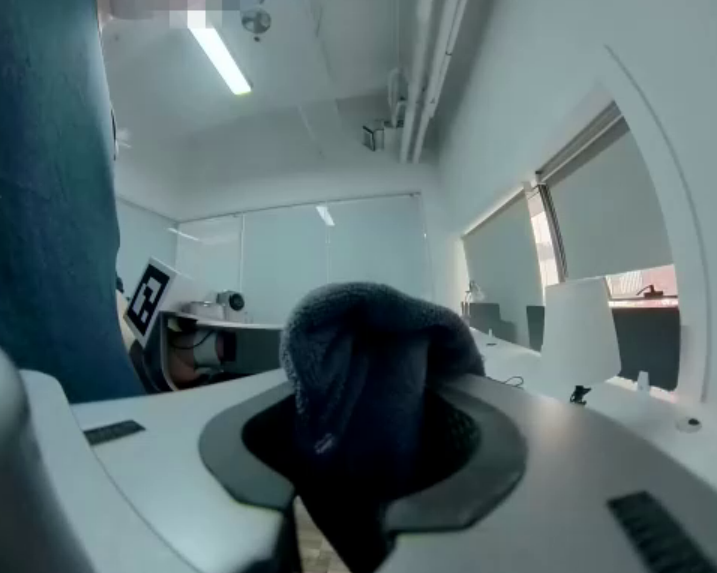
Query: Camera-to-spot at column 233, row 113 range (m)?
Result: 2.5
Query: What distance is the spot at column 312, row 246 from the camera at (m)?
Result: 2.7
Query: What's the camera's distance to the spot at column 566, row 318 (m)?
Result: 0.3
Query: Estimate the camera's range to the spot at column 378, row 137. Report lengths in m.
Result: 2.5
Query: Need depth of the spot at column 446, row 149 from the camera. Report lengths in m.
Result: 2.2
